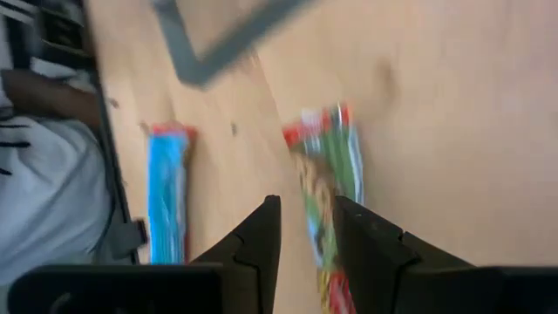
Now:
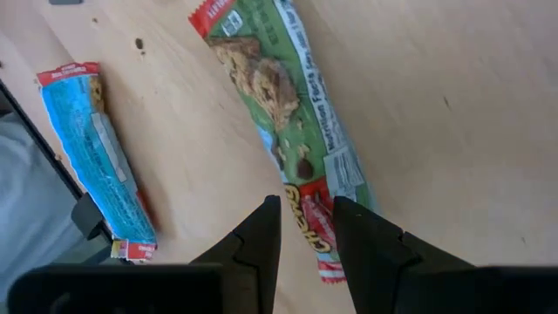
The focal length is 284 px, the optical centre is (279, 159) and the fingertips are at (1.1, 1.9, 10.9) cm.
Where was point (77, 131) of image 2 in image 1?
[162, 173]
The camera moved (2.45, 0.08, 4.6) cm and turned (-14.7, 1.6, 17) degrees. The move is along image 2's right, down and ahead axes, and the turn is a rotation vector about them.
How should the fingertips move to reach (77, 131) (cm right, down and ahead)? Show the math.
Match in image 1: (162, 173)
Lens distortion: small
Without the rotation = (162, 173) rotated by (14.7, -1.6, -17) degrees = (151, 136)
Disparity in x = 151 - 77 = 74 px
Pixels from centre = 151 - 279 = -128 px
Depth = (focal length * move right - pixels from centre * move ahead) / disparity = (284 * 2.45 - (-128) * 4.6) / 74 = (695.8 - (-588.8)) / 74 = 1284.6 / 74 = 17.4 cm
Right of the camera ≈ -12.6 cm
Down from the camera ≈ -1.8 cm
Offset = (right, down, depth) - fingertips = (-12.6, -1.8, 17.4) - (1.1, 1.9, 10.9) = (-13.7, -3.7, 6.5) cm
Between the fingers? no
